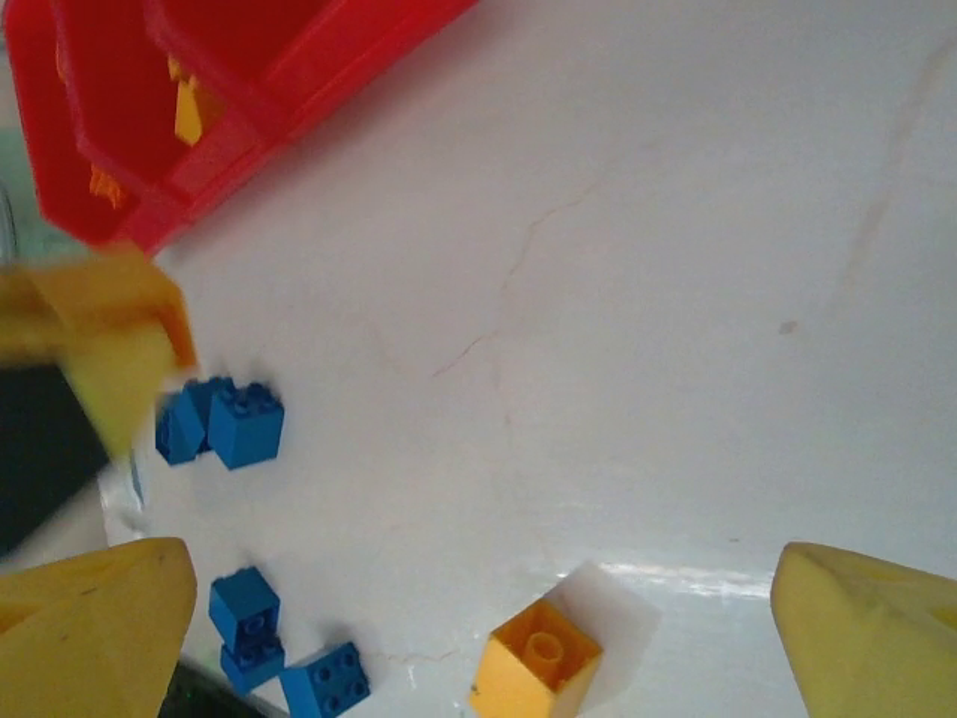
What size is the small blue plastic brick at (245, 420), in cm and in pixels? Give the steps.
Real span ≈ 4.6 cm
Endpoints: (245, 388), (245, 464)
Span in pixels = 464 - 388 = 76 px
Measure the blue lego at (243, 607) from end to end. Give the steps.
Real span ≈ 5.0 cm
Endpoints: (228, 576), (261, 642)
Span in pixels = sqrt((261 - 228)^2 + (642 - 576)^2) = 74 px
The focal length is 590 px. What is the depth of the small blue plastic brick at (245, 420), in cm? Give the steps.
Depth = focal length * real span / span in pixels = 590 * 4.6 / 76 = 35.7 cm
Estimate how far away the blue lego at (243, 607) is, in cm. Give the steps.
Depth = focal length * real span / span in pixels = 590 * 5.0 / 74 = 39.9 cm
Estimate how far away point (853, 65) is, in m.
0.143
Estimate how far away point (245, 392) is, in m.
0.361
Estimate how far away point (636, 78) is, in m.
0.181
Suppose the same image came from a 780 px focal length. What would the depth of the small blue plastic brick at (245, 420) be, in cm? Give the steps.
Depth = focal length * real span / span in pixels = 780 * 4.6 / 76 = 47.2 cm
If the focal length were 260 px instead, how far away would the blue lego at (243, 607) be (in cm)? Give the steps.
Depth = focal length * real span / span in pixels = 260 * 5.0 / 74 = 17.6 cm
